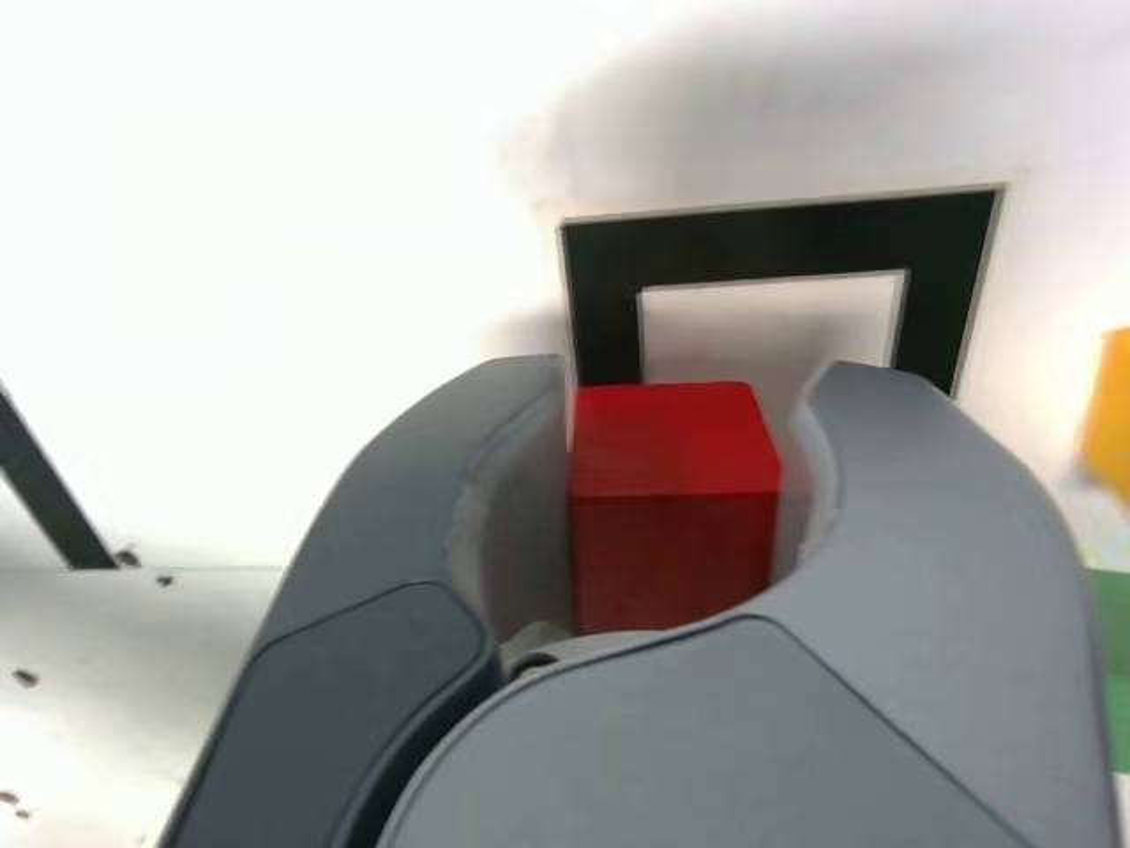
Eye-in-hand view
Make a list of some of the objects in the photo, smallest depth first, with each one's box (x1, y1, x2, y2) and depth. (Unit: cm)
yellow block: [1082, 329, 1130, 504]; 17.4 cm
green block: [1088, 571, 1130, 677]; 19.7 cm

